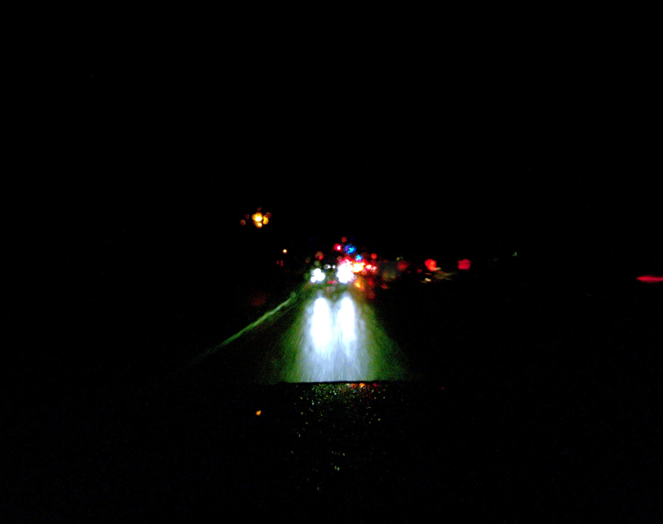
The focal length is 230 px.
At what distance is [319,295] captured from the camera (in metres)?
12.0

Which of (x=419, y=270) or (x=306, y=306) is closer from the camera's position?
(x=306, y=306)

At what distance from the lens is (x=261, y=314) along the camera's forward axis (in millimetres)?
7313

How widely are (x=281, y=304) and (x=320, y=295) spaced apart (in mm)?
3446

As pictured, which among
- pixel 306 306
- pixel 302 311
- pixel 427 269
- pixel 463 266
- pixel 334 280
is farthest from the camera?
pixel 334 280

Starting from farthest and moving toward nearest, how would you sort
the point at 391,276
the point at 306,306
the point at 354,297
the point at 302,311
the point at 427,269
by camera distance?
the point at 391,276
the point at 427,269
the point at 354,297
the point at 306,306
the point at 302,311

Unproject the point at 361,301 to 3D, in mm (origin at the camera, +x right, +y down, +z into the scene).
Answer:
(1218, 1588, 10046)

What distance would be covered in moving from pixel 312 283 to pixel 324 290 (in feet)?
18.4

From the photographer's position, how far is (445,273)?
1202 cm

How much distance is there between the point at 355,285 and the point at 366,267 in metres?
10.2

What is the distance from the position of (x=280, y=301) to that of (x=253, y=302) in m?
1.26

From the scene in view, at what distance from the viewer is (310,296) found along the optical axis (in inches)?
463

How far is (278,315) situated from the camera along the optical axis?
25.2ft

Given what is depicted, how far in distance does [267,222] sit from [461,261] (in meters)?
16.2

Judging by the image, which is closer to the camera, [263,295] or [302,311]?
[302,311]

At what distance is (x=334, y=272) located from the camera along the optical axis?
14863 millimetres

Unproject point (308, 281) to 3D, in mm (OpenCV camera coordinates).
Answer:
(-2043, 1417, 19523)

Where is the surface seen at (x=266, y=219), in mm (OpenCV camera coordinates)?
(-6256, -4241, 21868)

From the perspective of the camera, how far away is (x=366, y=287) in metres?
15.1

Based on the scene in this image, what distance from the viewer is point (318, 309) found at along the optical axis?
8.52 m

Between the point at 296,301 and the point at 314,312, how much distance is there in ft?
8.73

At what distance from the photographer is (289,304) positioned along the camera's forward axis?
9524mm
